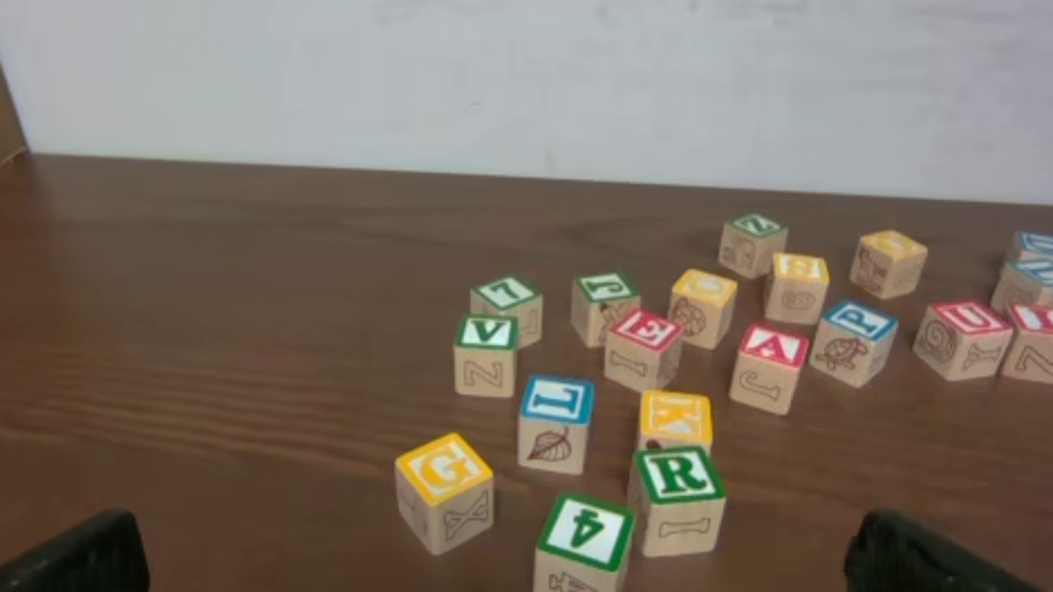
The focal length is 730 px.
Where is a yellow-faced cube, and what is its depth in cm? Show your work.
Pixel: (892, 256)
Edges: (856, 249), (918, 280)
Span in the image = √((918 − 856)² + (280 − 249)²) = 69 px
Physical span ≈ 4.1 cm
Depth = focal length × physical span ÷ span in the image = 730 × 4.1 ÷ 69 = 43.4 cm
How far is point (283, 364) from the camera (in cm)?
40.0
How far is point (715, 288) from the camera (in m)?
0.406
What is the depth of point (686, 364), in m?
0.398
